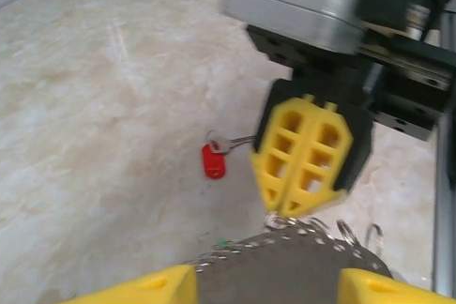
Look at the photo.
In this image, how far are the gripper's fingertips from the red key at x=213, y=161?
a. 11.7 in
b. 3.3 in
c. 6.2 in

a

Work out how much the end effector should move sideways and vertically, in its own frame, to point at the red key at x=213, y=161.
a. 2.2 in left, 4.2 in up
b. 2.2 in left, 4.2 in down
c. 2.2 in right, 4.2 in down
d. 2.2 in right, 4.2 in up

b

